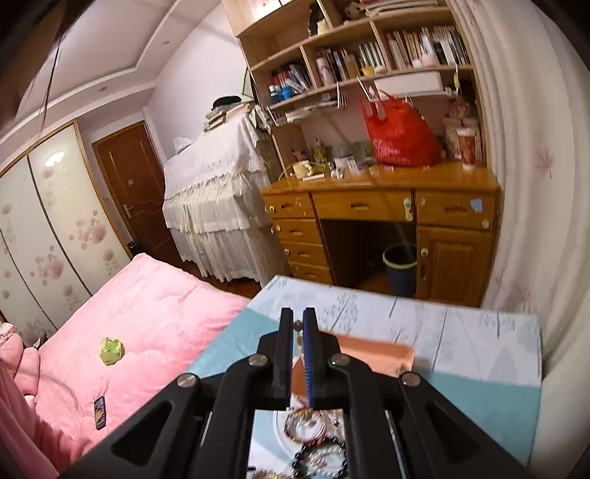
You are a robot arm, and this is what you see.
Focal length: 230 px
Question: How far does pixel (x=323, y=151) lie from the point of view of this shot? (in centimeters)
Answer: Approx. 144 cm.

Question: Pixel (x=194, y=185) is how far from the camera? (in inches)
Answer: Approx. 67 in.

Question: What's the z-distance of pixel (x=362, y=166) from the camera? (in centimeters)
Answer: Approx. 111 cm.

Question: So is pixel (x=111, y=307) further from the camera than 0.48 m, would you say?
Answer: Yep.

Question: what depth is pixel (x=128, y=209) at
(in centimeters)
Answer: Approx. 267 cm.

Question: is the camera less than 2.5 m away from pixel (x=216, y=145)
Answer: Yep.

